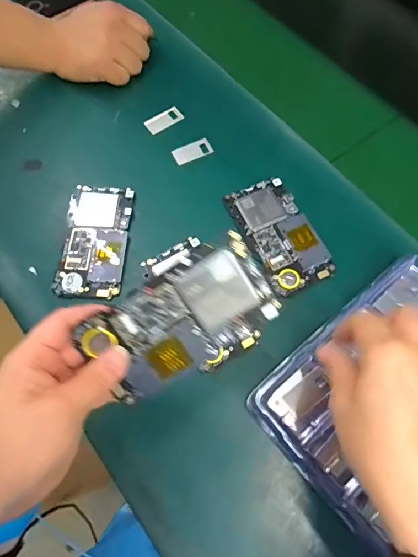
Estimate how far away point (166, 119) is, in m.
0.474
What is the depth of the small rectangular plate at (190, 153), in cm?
45.7
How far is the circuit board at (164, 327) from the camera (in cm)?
26.5
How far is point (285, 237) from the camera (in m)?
0.404
